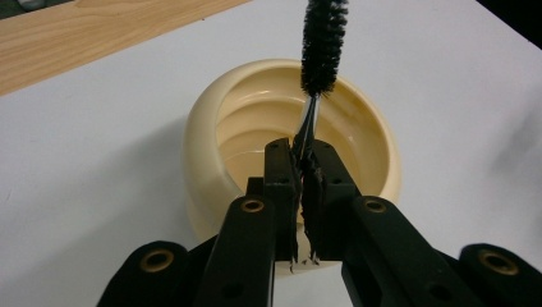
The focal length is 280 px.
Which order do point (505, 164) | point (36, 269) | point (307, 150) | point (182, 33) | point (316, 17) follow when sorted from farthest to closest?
point (505, 164) → point (182, 33) → point (36, 269) → point (307, 150) → point (316, 17)

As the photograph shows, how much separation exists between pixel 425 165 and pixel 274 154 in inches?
8.24

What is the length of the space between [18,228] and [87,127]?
7.5 centimetres

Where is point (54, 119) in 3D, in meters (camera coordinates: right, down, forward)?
(-0.155, -0.024, 0.196)

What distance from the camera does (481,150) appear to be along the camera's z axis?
11.13 inches

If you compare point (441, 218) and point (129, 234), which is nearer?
point (129, 234)

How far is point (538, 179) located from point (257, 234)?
35.5 centimetres

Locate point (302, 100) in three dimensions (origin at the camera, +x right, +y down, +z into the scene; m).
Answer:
(0.018, -0.031, 0.162)

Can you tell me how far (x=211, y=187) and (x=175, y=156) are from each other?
0.366ft

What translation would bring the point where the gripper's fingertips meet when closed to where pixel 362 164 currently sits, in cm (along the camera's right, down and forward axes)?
(3.9, -0.2, 3.3)

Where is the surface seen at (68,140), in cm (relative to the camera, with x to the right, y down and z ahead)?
(-14.1, -1.0, 19.2)

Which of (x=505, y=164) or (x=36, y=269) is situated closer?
(x=36, y=269)

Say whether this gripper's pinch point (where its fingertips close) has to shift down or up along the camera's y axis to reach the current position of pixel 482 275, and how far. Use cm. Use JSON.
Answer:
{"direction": "down", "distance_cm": 1.6}

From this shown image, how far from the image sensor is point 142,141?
0.20 meters

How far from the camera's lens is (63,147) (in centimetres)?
18.9

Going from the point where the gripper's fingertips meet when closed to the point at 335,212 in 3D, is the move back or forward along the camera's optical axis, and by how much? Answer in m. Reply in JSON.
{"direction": "back", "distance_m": 0.034}

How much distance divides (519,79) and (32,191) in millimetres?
519

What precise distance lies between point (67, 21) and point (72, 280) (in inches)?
9.29

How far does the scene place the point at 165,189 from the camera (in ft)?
0.63

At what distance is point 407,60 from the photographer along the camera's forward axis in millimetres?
319

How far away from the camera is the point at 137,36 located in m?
0.27

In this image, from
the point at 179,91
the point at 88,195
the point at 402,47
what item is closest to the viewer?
the point at 88,195

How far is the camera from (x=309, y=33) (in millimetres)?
81

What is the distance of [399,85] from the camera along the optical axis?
0.30 meters

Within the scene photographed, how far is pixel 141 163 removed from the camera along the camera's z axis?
0.645ft

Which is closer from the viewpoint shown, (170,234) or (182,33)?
(170,234)

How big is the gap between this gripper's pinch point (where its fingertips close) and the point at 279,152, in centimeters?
1.4
